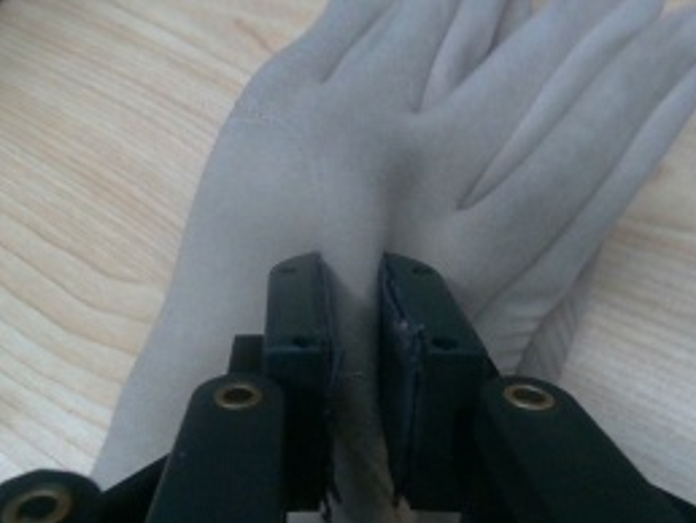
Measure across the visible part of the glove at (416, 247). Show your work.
True span ~ 8.8 cm
Opposite edges: (217, 146), (570, 326)
Apparent span = sqrt((570 - 217)**2 + (326 - 146)**2) = 396 px
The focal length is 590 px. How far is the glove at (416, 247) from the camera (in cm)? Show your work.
Distance = focal length * true span / apparent span = 590 * 8.8 / 396 = 13.1 cm
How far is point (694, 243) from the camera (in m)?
0.14
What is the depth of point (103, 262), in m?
0.17
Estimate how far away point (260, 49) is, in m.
0.20
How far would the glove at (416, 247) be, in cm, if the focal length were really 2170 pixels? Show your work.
Distance = focal length * true span / apparent span = 2170 * 8.8 / 396 = 48.2 cm
